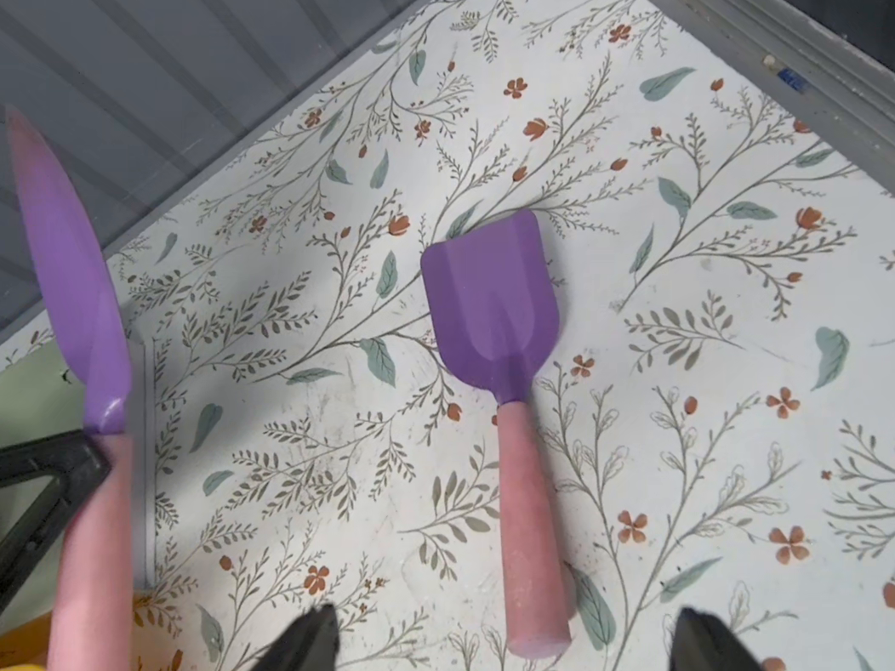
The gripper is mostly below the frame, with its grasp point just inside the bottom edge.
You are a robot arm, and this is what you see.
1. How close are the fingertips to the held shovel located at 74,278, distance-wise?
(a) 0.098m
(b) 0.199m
(b) 0.199m
